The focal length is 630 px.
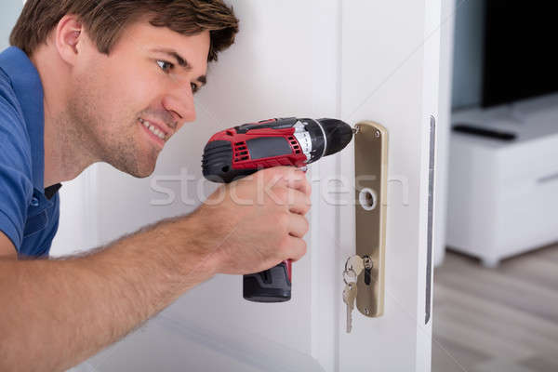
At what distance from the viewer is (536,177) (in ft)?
8.91

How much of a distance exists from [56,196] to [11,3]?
0.53 meters

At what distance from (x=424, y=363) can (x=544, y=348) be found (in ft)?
4.71

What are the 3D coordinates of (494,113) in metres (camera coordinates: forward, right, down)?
(3.12, 1.07, -0.36)

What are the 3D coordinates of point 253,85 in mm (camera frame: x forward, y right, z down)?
(919, -38, -148)

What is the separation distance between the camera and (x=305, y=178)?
2.80ft

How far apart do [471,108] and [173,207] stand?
247 centimetres

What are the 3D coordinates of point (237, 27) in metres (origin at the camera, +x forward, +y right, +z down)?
(0.93, -0.06, -0.24)

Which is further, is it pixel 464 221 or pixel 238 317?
pixel 464 221

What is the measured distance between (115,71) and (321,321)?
51 centimetres

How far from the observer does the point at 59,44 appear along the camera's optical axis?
1.04 meters

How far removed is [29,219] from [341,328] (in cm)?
55

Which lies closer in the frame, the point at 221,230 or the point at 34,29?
the point at 221,230

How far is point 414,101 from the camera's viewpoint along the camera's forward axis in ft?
2.46

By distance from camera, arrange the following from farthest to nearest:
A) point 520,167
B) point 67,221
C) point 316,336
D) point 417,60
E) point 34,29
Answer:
point 520,167, point 67,221, point 34,29, point 316,336, point 417,60

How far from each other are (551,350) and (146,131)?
5.31 ft

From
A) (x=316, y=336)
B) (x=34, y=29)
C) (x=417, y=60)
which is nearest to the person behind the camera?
(x=417, y=60)

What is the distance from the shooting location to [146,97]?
1.01 m

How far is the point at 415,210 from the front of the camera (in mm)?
781

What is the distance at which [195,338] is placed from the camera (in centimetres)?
112

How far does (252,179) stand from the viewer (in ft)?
2.80

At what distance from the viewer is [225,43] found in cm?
97

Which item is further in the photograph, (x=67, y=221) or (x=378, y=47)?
(x=67, y=221)
